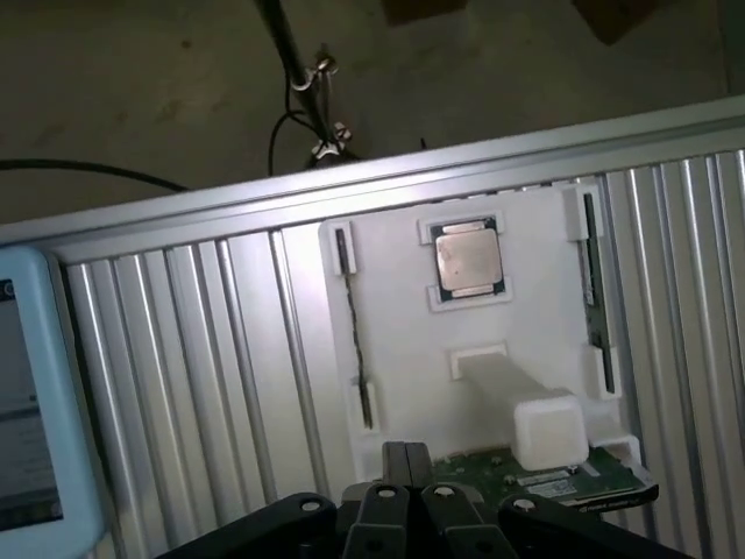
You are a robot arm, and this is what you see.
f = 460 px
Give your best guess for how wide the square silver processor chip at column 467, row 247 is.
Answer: 4.3 cm
